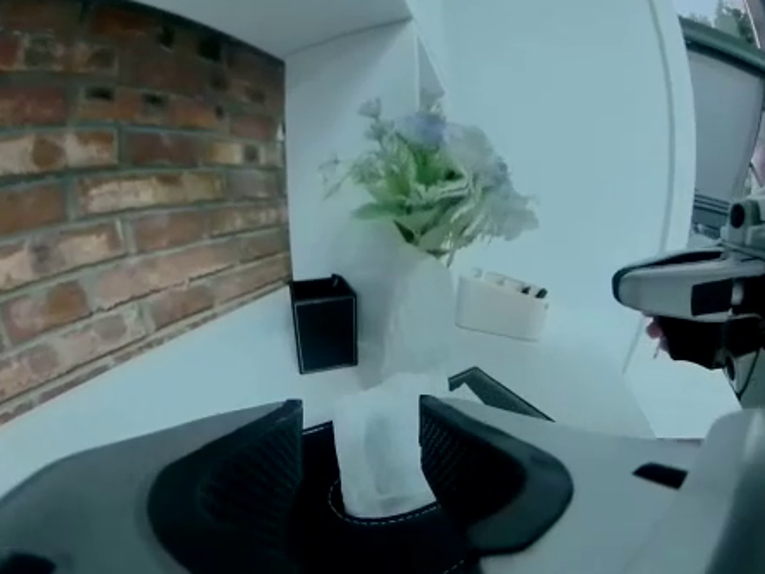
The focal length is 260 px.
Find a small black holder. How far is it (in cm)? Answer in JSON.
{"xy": [323, 323], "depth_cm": 34.9}
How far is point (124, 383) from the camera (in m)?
0.25
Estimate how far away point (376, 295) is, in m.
0.40
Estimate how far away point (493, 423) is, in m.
0.07
